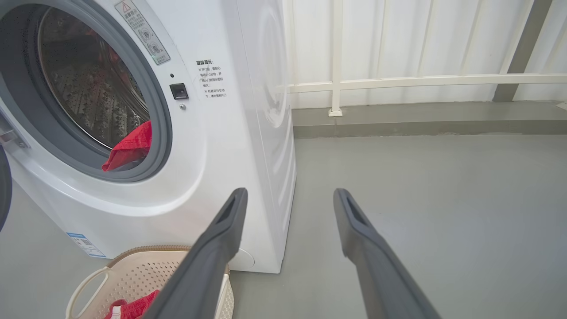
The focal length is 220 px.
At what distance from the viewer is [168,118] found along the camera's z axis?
1.076ft

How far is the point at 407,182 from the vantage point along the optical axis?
0.742 m

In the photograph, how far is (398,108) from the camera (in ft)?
3.492

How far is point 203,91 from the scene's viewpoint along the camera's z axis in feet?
0.899

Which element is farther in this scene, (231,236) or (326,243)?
(326,243)

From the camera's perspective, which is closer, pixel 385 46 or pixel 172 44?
pixel 172 44

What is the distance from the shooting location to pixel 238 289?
1.626 ft

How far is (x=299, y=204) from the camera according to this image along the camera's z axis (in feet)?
2.330

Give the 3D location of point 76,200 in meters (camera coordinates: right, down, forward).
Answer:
(-0.437, 0.089, 0.449)

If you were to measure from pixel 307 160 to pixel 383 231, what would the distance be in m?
0.417

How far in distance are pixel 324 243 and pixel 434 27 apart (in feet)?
3.136

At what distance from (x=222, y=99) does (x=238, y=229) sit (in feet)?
0.741

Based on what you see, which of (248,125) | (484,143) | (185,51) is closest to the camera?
(185,51)

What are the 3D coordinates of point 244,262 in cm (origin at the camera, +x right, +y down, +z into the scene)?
(-8.5, 23.3, 48.8)

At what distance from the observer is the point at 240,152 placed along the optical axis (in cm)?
31.7

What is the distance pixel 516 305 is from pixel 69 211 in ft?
3.175

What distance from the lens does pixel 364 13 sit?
0.858 m

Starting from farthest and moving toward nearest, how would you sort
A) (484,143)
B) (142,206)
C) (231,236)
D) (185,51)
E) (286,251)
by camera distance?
(484,143)
(286,251)
(142,206)
(185,51)
(231,236)

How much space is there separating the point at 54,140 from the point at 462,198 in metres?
1.035

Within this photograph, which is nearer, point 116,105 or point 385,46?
point 116,105

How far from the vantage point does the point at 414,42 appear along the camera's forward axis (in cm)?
89.3

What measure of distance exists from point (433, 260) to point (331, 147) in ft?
1.923

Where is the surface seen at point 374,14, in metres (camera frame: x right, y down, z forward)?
(0.373, -0.580, 0.856)
